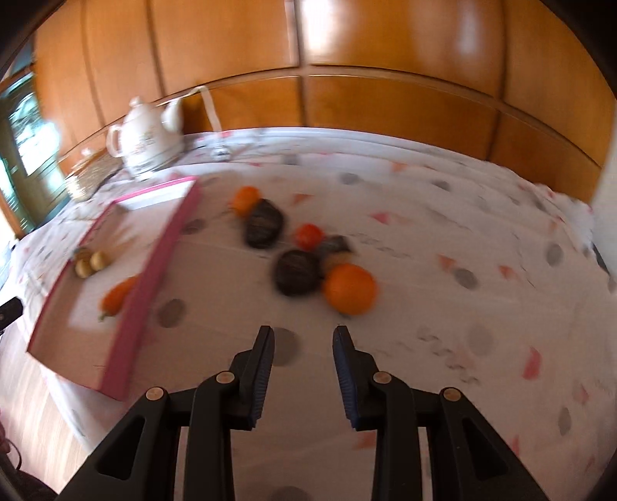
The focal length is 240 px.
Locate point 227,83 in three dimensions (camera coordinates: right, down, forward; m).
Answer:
(-0.175, -0.378, 0.414)

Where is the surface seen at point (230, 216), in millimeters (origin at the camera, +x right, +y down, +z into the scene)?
(-95, -43, 280)

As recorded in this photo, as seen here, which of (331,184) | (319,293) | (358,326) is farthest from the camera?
(331,184)

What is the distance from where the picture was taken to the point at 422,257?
0.22m

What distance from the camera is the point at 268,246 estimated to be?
237 mm

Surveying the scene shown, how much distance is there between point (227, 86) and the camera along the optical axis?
417 mm

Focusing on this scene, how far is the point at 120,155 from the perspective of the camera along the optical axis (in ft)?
1.41

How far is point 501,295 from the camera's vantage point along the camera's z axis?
181 mm

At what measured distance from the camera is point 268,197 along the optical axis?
30.6cm

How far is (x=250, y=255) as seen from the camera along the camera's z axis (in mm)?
232

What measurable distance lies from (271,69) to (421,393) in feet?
1.76

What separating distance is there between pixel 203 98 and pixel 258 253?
472 mm

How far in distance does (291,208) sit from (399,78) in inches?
12.99

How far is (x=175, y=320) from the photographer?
0.580 feet

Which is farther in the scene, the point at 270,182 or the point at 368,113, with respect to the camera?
the point at 368,113

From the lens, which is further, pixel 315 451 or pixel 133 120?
pixel 133 120

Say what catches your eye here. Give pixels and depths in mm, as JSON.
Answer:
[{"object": "dark round fruit", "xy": [297, 272], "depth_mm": 190}]

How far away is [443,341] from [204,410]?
0.17 metres
